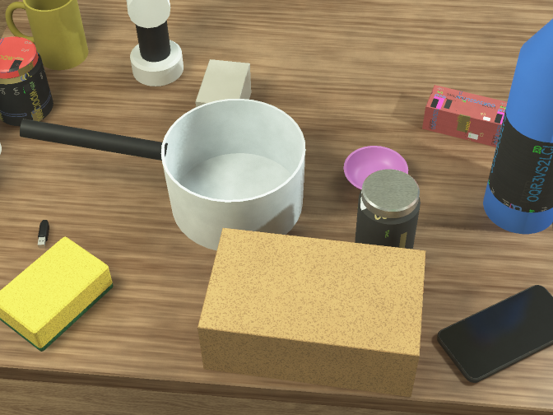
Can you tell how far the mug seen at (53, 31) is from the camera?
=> approximately 48.5 inches
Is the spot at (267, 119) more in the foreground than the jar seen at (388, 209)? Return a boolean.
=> false
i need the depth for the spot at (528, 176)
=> approximately 39.4 inches
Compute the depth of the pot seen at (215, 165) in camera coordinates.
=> approximately 45.3 inches
